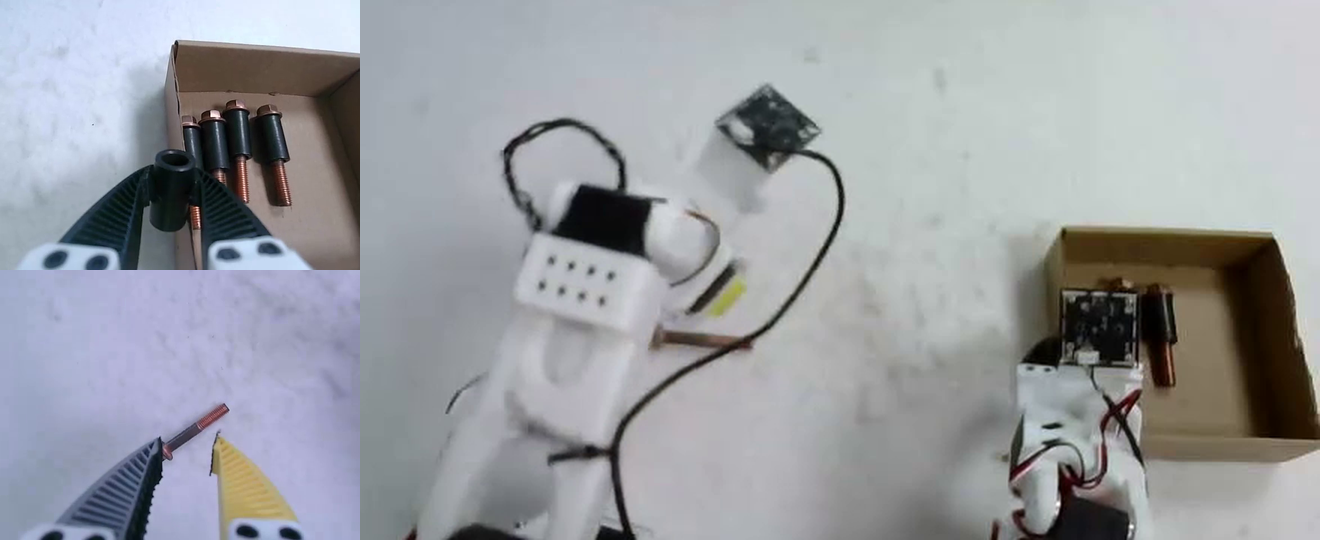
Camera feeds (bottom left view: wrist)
The distance from the camera to the copper bolt at 196,428 is 221 mm.
For the spot at pixel 74,472 versus the spot at pixel 276,427, the deeper object is the spot at pixel 74,472.
The spot at pixel 211,430 is at a depth of 219 mm.
